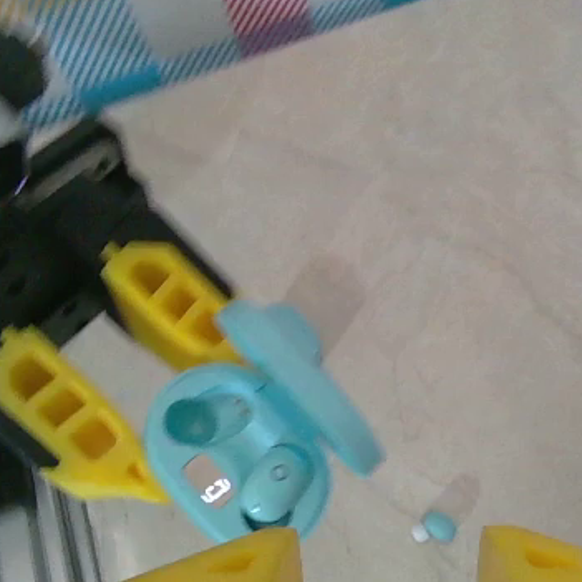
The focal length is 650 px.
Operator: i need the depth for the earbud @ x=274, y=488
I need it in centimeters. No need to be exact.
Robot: approximately 18 cm
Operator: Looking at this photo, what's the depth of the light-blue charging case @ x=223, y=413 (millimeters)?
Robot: approximately 191 mm
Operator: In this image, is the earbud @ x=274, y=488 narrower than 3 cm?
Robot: yep
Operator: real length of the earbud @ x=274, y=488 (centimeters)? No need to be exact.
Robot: approximately 2 cm
